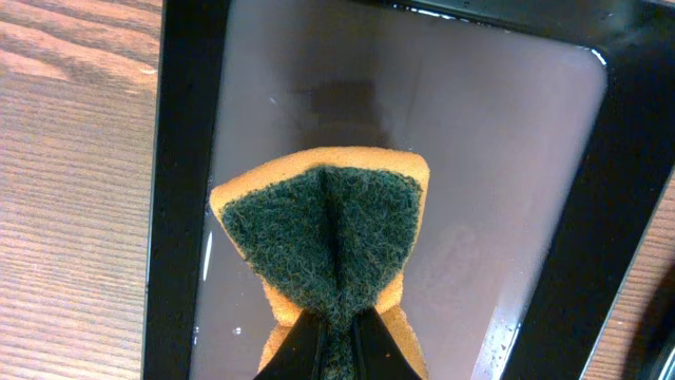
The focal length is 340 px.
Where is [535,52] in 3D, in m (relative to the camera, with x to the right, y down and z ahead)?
(0.086, -0.061, 0.151)

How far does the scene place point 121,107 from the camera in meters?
0.16

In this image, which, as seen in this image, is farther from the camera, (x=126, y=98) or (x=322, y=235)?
(x=126, y=98)

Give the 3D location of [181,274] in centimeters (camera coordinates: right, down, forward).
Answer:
(-7.4, 3.9, 15.9)

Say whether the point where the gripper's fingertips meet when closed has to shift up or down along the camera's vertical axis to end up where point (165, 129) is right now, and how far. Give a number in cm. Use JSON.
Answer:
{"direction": "up", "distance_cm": 5.6}

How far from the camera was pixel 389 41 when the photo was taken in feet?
0.49

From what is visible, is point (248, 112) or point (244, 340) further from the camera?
point (244, 340)

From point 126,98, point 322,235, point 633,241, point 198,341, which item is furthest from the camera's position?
point 198,341

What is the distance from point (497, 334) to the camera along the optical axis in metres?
0.18

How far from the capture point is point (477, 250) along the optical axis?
17.4 centimetres

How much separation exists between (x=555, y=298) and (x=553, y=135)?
7.8 cm

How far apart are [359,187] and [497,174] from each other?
0.11m

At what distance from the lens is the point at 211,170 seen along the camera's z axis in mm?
164

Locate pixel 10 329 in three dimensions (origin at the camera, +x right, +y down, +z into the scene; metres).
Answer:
(-0.184, 0.078, 0.189)

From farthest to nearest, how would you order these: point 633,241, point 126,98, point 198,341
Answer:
point 198,341, point 126,98, point 633,241

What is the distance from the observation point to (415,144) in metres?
0.16

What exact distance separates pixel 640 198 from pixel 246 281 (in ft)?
0.59

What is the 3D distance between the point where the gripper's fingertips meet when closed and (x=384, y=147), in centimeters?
8.9

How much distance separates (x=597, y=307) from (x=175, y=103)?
189mm

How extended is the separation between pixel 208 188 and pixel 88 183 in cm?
6.2

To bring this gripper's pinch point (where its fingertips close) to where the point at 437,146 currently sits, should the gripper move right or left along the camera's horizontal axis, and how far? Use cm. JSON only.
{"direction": "right", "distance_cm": 4.7}

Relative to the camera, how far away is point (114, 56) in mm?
155

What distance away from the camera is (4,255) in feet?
0.59

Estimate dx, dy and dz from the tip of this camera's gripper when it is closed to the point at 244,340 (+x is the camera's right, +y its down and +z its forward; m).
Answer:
(-0.052, 0.049, 0.093)

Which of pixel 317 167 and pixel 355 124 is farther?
pixel 355 124

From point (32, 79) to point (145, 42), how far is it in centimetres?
5.7

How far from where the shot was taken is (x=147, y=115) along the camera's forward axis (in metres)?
0.16
